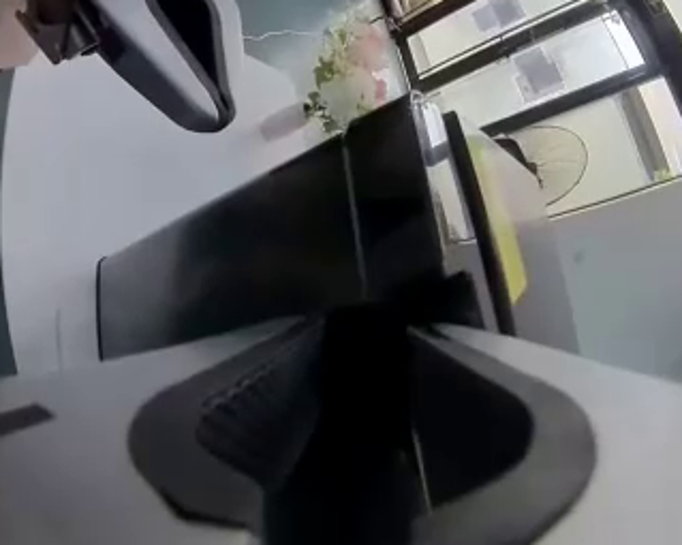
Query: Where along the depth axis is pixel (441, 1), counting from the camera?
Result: 95.2 inches or so.
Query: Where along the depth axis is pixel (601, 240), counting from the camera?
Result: 84.6 inches or so.
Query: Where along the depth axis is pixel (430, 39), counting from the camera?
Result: 105.9 inches or so.
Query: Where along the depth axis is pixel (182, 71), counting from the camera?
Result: 5.4 inches or so.
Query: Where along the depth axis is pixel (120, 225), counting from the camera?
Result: 17.3 inches or so.
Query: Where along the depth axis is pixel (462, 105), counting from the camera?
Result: 108.2 inches or so.
